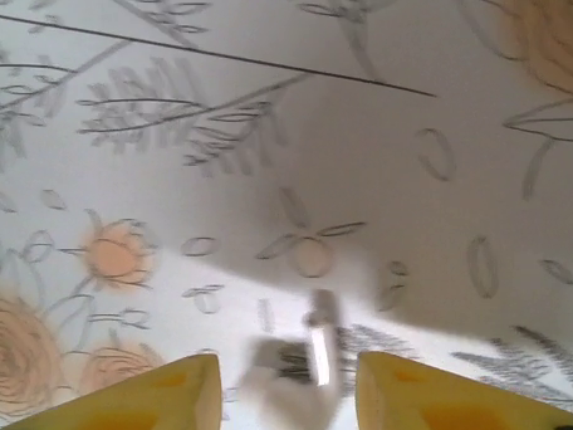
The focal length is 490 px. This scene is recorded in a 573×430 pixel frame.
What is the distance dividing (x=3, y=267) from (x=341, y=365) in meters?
0.092

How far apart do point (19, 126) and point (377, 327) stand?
0.316ft

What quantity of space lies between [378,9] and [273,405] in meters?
0.092

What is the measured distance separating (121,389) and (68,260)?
5.7 cm

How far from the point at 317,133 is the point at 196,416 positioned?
0.184 feet

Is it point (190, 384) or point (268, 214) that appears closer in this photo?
point (190, 384)

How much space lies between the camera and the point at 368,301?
0.351 ft

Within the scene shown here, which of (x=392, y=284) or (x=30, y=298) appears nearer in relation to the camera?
(x=392, y=284)

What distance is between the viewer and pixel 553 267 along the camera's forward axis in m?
0.095

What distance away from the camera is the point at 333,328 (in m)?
0.111

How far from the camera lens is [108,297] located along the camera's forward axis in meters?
0.124

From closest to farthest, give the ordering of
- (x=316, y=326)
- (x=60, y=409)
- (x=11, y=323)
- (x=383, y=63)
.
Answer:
1. (x=60, y=409)
2. (x=383, y=63)
3. (x=316, y=326)
4. (x=11, y=323)

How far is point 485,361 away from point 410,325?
17 mm

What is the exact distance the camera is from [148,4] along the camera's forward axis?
10.0 centimetres

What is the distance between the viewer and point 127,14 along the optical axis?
0.101 meters

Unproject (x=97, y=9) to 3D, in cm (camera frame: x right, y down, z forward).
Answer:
(-4.1, -4.4, 10.3)

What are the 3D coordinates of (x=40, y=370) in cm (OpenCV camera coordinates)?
(-6.9, 4.3, 13.8)

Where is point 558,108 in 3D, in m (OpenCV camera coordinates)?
(0.049, -0.019, 0.087)

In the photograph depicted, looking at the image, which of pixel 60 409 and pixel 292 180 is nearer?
pixel 60 409

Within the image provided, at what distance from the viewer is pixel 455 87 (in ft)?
0.295

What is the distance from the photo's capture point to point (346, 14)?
91 mm

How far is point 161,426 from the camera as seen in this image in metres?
0.068

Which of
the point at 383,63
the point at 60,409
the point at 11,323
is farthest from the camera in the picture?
the point at 11,323
